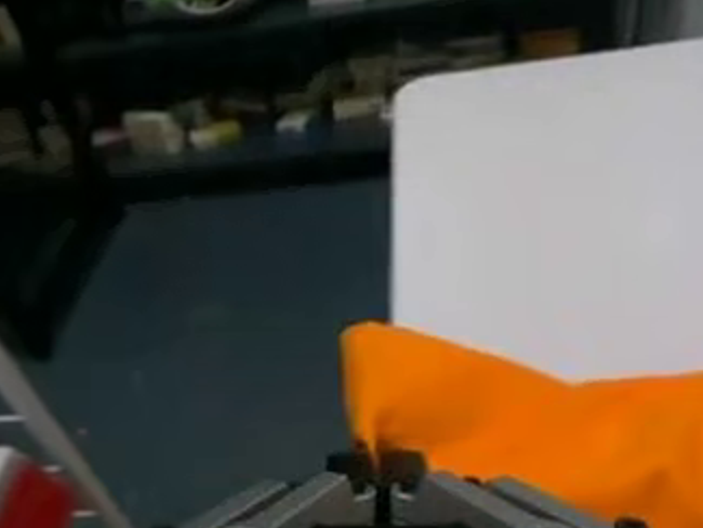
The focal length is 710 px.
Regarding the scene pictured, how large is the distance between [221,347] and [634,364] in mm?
1248

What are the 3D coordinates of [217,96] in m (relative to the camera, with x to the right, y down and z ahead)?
(-0.372, -0.462, 1.975)

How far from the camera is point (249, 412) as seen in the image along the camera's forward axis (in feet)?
4.460

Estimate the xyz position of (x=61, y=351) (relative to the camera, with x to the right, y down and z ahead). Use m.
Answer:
(-0.659, 0.199, 1.591)

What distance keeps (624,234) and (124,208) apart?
176.9cm

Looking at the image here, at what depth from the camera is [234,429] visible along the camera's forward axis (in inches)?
52.57

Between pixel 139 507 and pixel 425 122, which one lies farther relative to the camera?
pixel 139 507

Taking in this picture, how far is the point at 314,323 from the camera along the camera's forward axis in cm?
150.6

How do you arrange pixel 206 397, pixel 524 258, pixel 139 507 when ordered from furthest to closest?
pixel 206 397, pixel 139 507, pixel 524 258

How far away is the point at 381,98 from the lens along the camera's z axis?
73.86 inches

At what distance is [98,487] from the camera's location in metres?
0.443

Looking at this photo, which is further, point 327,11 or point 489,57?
point 489,57

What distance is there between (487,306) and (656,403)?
111 millimetres

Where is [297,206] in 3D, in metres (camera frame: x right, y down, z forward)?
(-0.140, -0.145, 1.827)

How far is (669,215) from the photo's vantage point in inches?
15.99

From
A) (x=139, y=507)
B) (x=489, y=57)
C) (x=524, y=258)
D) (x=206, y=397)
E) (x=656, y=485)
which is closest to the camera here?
(x=656, y=485)

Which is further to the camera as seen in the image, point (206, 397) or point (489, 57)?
point (489, 57)

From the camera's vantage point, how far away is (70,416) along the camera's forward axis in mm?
1438

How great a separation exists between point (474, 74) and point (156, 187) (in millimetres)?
1592

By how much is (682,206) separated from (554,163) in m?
0.085

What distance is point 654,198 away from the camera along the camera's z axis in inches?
16.53

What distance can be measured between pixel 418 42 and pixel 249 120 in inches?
19.48

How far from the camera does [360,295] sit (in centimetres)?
154.4
